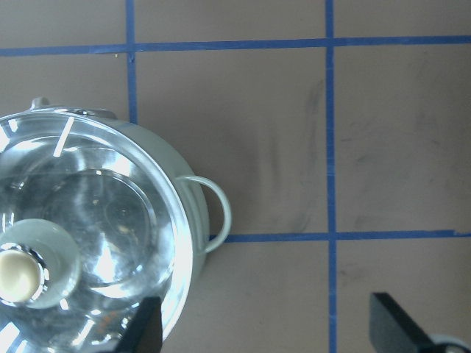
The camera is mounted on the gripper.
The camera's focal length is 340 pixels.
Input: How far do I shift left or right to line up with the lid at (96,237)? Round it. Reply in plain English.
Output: The lateral shift required before the jaws line up with the lid at (96,237) is 17 cm left.
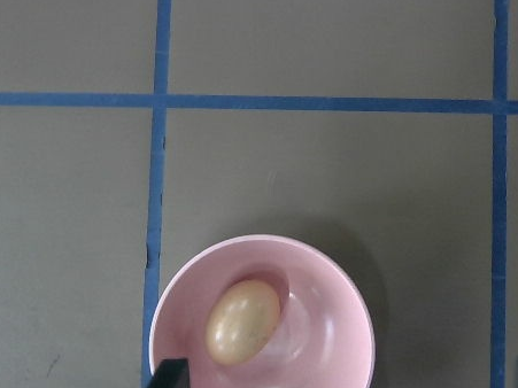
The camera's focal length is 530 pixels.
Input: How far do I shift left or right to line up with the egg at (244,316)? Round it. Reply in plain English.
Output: The lateral shift required before the jaws line up with the egg at (244,316) is 5 cm left.
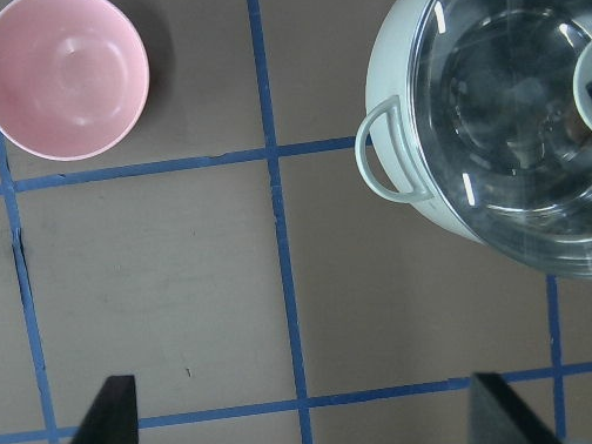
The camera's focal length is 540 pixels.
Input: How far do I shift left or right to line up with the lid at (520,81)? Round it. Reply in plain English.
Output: The lateral shift required before the jaws line up with the lid at (520,81) is 19 cm right.
